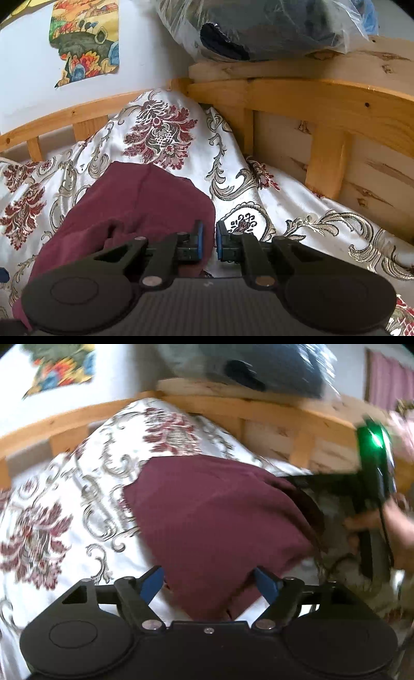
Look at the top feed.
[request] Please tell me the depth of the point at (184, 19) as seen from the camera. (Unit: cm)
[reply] 28
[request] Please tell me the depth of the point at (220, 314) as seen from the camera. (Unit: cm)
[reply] 4
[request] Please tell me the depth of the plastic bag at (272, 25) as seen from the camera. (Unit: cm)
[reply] 13
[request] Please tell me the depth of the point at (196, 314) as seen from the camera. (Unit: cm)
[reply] 4
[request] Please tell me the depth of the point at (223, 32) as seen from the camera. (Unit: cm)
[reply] 19
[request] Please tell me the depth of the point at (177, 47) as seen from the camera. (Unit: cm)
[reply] 56
